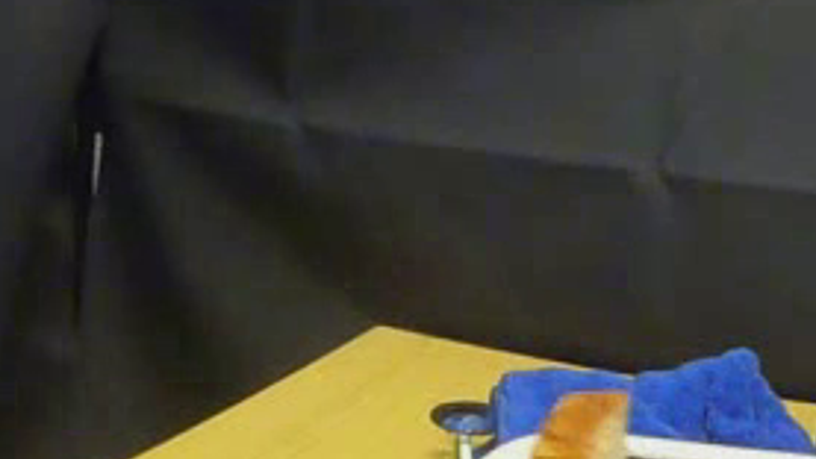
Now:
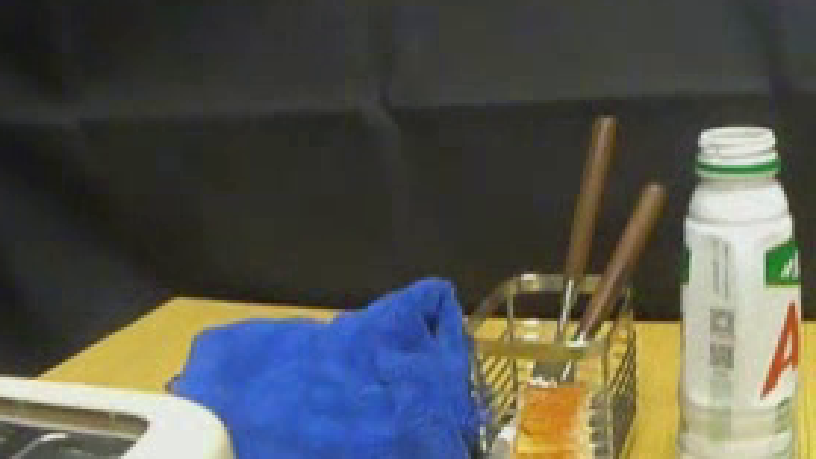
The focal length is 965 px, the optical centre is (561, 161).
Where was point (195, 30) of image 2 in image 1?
[461, 60]
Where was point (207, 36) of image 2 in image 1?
[473, 69]
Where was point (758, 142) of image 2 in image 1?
out of view
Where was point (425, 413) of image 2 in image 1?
out of view
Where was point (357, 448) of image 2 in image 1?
out of view
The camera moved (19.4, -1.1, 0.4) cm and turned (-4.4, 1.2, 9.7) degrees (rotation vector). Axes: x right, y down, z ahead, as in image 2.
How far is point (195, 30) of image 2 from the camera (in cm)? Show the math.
In image 1: (461, 60)
Lens distortion: too large to triangulate
Estimated depth ≈ 78.4 cm
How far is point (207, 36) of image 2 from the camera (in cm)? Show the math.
In image 1: (473, 69)
Lens distortion: too large to triangulate
Estimated depth ≈ 78.3 cm
